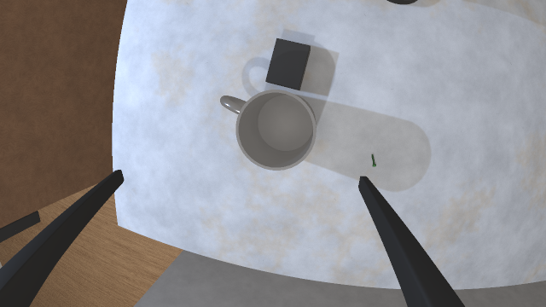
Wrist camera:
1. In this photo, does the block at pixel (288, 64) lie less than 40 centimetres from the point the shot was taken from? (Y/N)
Y
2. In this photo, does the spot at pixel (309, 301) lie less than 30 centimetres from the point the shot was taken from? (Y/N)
N
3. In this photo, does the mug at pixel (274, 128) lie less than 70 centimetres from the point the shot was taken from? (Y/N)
Y
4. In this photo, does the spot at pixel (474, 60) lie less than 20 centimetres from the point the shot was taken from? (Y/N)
N
